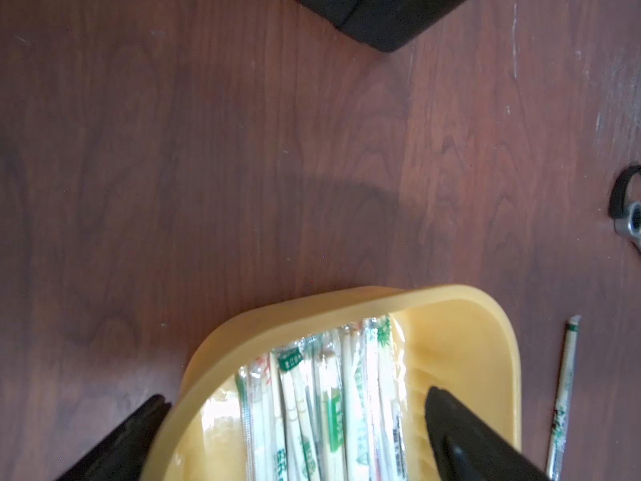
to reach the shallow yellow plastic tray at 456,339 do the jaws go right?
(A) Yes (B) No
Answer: A
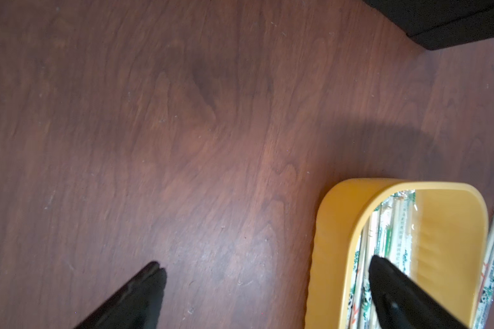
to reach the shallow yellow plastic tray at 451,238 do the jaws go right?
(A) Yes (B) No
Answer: A
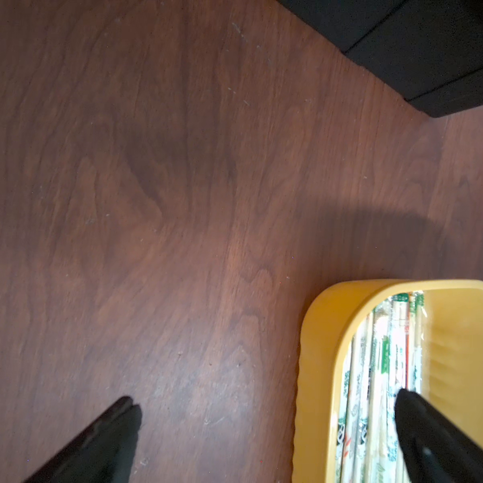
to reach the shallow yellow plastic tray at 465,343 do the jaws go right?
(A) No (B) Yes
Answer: B
